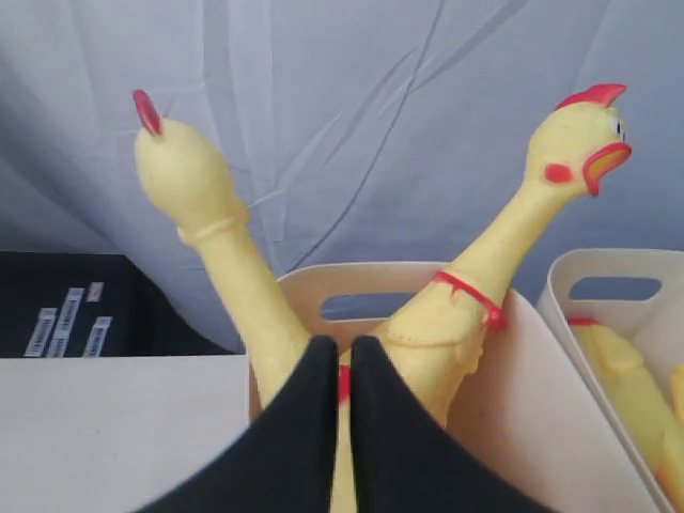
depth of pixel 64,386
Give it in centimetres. About 39.9 centimetres from the camera.
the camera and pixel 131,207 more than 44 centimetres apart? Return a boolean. true
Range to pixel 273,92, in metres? 0.444 metres or so.
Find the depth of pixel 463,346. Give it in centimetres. It's about 29.8 centimetres away.
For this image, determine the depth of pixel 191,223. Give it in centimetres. Roughly 22.6 centimetres.
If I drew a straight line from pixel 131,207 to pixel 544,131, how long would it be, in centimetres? Around 40.8 centimetres.
